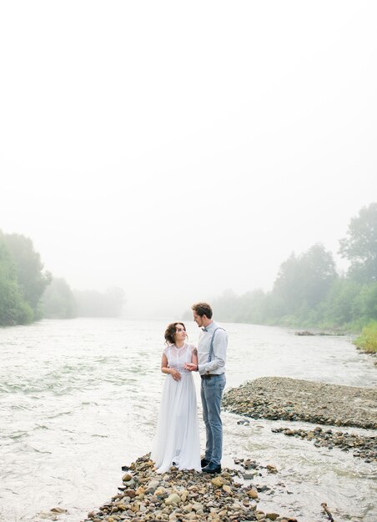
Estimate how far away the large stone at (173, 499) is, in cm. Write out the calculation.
Endpoints: (165, 500), (181, 500)
True size ~ 29.0 cm
Size in the image = 181 - 165 = 16 px
Focal length ~ 450 px
Distance from the camera = focal length * true size / size in the image = 450 * 29.0 / 16 = 815.6 cm
